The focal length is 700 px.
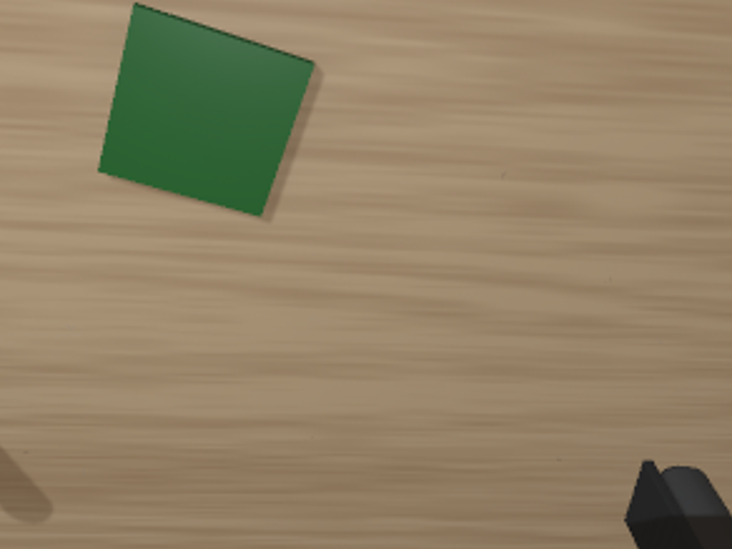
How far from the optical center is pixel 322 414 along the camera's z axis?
301 millimetres

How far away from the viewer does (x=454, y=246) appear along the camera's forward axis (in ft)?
0.86

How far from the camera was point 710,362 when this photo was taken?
0.31 m

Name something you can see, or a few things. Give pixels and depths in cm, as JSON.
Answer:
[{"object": "tile", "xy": [201, 111], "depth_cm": 21.6}]

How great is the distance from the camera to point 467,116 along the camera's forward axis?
233mm
